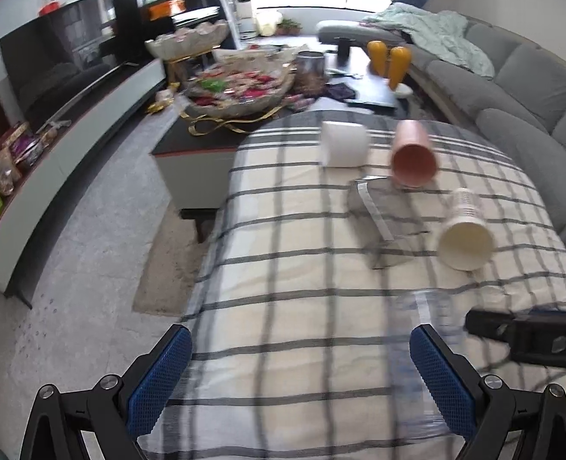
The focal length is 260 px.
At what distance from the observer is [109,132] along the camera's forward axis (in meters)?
1.356

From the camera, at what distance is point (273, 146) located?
424 mm

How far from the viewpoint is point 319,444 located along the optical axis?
166 mm

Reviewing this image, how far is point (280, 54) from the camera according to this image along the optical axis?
890mm

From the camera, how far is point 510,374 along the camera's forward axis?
175 mm

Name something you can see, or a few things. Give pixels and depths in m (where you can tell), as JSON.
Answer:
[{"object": "pink cup", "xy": [413, 158], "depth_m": 0.327}, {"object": "cream ribbed cup", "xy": [466, 231], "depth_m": 0.234}, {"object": "clear dark-tinted cup", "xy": [383, 229]}, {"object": "coffee table", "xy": [200, 177], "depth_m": 0.665}, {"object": "grey sofa", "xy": [540, 89]}, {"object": "low TV cabinet", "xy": [68, 132]}]

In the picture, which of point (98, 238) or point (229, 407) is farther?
point (98, 238)

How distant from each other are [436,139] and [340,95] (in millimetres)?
405

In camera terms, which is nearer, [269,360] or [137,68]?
[269,360]

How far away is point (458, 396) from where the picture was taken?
0.056m

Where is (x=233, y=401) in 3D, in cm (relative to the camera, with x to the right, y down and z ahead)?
(-4.7, 15.0, 19.4)

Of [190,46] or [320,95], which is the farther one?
[320,95]

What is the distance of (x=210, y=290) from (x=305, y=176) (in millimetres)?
205

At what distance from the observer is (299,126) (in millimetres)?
460

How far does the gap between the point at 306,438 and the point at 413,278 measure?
20.1 cm

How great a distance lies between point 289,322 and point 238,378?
0.073 meters

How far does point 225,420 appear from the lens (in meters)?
0.182

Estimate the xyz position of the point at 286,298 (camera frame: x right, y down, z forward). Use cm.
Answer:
(0.3, 6.8, 25.8)
